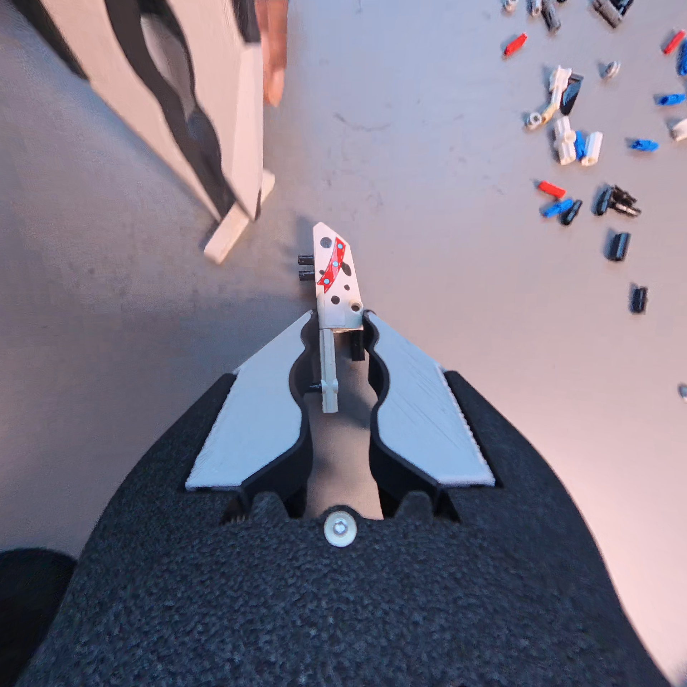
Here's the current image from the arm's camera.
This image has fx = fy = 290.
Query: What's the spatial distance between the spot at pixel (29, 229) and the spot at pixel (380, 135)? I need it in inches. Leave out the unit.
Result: 8
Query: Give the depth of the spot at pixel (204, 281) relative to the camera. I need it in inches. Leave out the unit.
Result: 6
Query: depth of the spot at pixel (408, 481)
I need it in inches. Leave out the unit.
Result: 3
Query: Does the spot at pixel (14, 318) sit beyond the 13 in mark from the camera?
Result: No
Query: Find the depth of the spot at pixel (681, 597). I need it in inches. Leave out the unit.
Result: 6
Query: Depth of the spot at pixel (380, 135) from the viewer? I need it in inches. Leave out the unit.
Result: 7
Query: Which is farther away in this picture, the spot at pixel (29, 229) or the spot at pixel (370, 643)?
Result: spot at pixel (29, 229)
